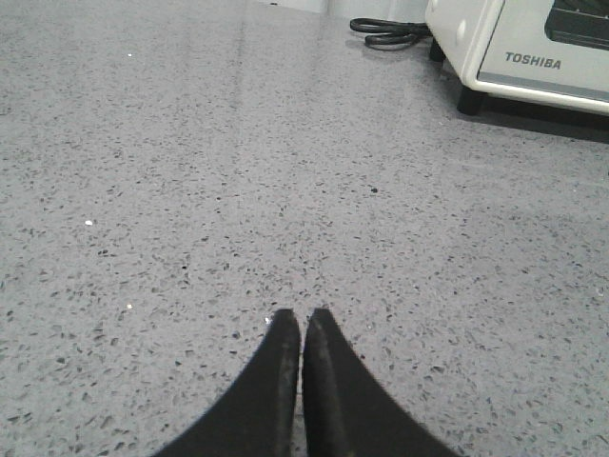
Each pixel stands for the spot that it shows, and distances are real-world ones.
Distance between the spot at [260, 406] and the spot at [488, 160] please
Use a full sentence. Between the spot at [260, 406] and the spot at [488, 160], the distance is 28.0 centimetres.
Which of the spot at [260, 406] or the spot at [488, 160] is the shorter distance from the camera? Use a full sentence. Looking at the spot at [260, 406] and the spot at [488, 160], the camera sits closer to the spot at [260, 406].
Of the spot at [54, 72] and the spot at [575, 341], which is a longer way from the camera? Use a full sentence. Looking at the spot at [54, 72] and the spot at [575, 341], the one further back is the spot at [54, 72].
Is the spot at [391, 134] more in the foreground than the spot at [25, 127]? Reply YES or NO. NO
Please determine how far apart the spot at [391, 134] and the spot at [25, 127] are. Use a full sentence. The spot at [391, 134] and the spot at [25, 127] are 22.4 centimetres apart.
